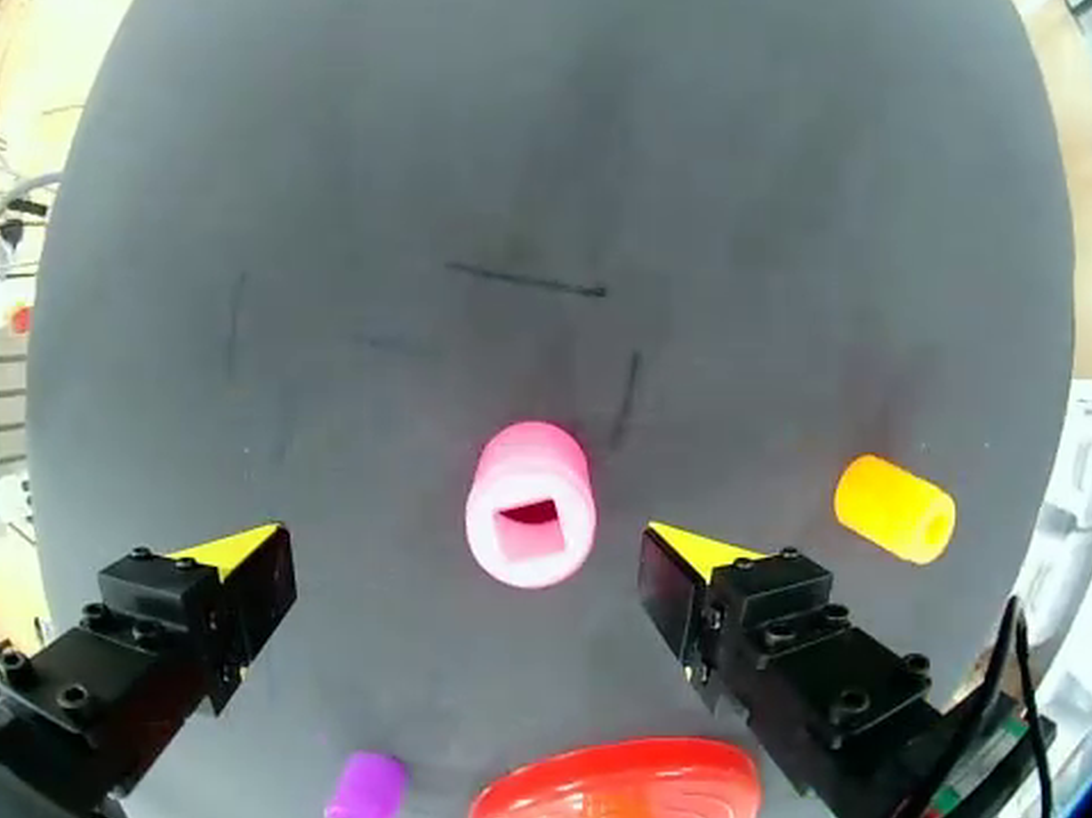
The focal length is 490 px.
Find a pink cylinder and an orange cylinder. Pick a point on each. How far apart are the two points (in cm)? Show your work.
Pink cylinder: at (547, 538), depth ~ 12.5 cm
Orange cylinder: at (887, 503), depth ~ 12.8 cm
Gap in the image plane ~ 13.4 cm
Depth gap = 12.8 - 12.5 = 0.3 cm
Straight-line distance = sqrt(gap in the image plane**2 + depth gap**2) = sqrt(13.4**2 + 0.3**2) = 13.4 cm
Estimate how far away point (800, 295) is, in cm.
15.7
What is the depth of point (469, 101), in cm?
16.8
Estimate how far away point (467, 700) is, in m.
0.18
